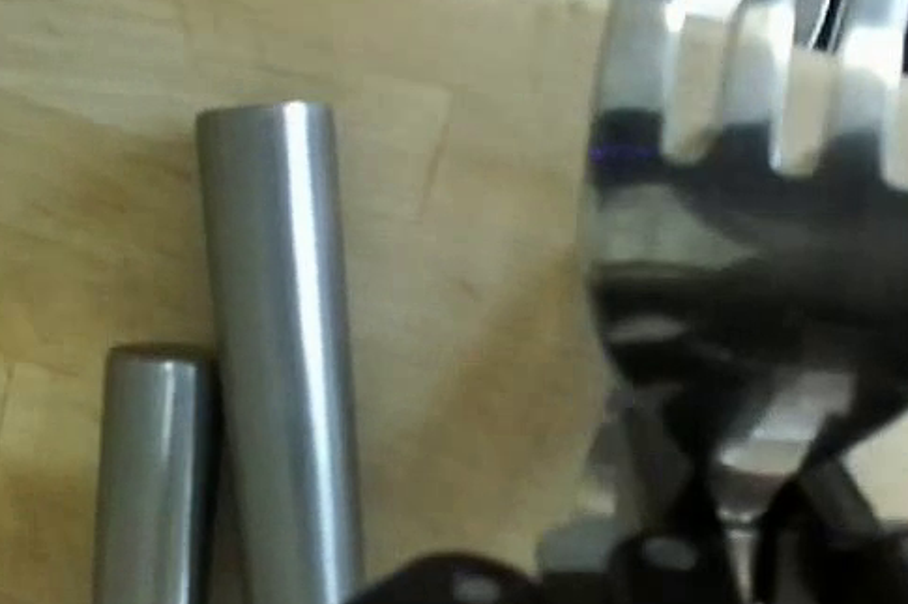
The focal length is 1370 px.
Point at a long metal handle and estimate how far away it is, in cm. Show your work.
Pixel: (158, 466)
Endpoints: (95, 552), (207, 559)
Apparent size = √((207 - 95)² + (559 - 552)²) = 112 px
Actual size ≈ 1.9 cm
Distance from the camera = focal length · actual size / apparent size = 1370 · 1.9 / 112 = 23.2 cm
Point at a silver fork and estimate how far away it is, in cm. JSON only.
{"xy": [790, 238], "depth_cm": 15.0}
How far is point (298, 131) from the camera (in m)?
0.214
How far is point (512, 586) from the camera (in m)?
0.121
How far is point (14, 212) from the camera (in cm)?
24.6
